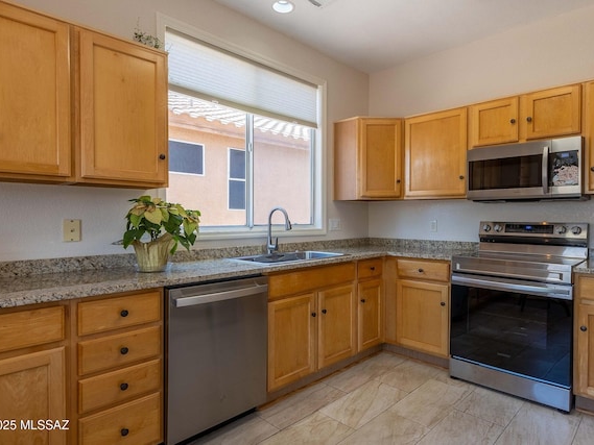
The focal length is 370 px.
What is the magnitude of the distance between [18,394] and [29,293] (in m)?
0.38

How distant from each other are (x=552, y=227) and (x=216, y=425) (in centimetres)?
262

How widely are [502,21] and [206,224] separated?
274 cm

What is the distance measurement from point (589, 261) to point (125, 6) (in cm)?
334

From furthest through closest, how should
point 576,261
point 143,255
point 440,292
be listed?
point 440,292 → point 576,261 → point 143,255

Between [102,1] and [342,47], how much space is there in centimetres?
191

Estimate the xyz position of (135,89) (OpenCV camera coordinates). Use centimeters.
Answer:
(-83, -69, 192)

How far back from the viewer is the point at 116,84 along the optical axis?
73.2 inches

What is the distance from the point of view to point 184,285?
1849 millimetres

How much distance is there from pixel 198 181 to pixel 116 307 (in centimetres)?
121

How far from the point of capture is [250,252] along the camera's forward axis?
111 inches

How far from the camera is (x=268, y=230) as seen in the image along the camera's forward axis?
2822 millimetres

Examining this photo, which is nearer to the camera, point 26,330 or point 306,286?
point 26,330

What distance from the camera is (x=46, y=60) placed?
1652 mm

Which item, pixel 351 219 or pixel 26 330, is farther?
pixel 351 219

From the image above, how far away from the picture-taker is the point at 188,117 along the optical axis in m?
2.57

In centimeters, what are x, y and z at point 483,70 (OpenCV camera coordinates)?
(160, -130, 307)

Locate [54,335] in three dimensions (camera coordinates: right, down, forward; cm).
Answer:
(-96, 45, 150)

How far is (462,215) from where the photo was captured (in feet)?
10.4

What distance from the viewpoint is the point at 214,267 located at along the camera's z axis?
2.18 meters

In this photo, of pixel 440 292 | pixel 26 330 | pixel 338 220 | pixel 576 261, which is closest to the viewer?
pixel 26 330

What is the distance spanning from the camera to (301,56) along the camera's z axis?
320 centimetres
